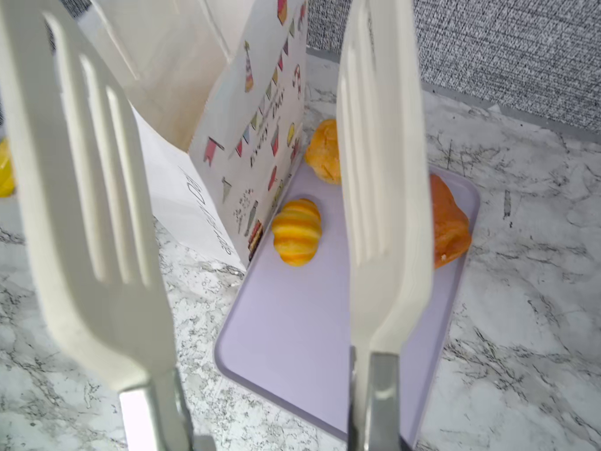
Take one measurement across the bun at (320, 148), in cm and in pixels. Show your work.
True size ≈ 7.6 cm
Opposite edges: (319, 125), (323, 180)
Apparent size = √((323 − 319)² + (180 − 125)²) = 55 px
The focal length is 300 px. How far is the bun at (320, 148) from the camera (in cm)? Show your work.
Distance from the camera = focal length × true size ÷ apparent size = 300 × 7.6 ÷ 55 = 41.5 cm
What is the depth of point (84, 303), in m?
0.054
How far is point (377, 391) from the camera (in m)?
0.062
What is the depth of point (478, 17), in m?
0.427
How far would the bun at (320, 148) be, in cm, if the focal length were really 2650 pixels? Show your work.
Distance from the camera = focal length × true size ÷ apparent size = 2650 × 7.6 ÷ 55 = 366.2 cm
